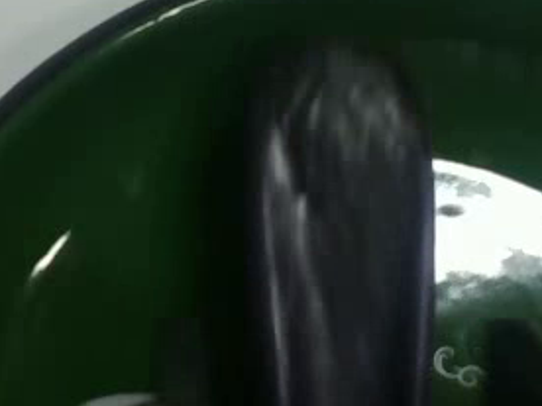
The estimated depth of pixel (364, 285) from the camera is 22.1 cm.
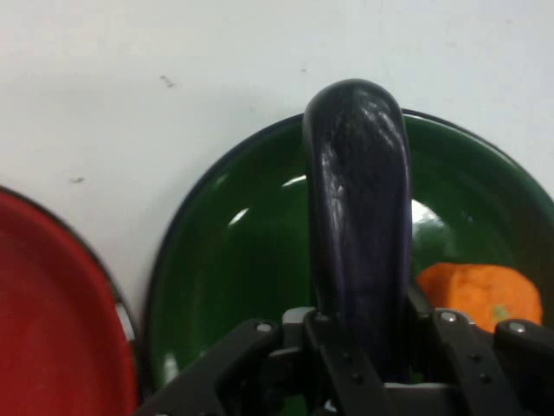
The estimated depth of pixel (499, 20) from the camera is 34.7 cm.
